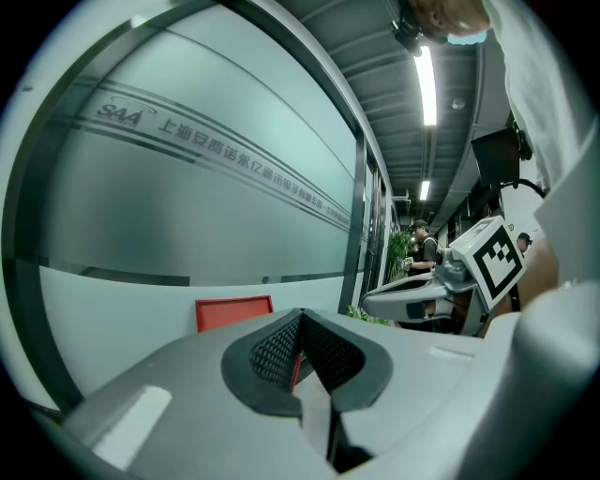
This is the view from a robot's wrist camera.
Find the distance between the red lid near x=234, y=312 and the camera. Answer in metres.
0.555 m

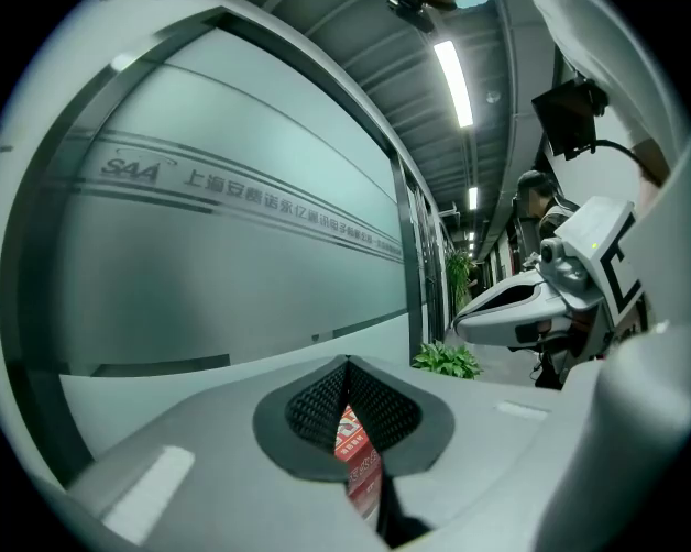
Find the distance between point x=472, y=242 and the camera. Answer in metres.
4.173 m

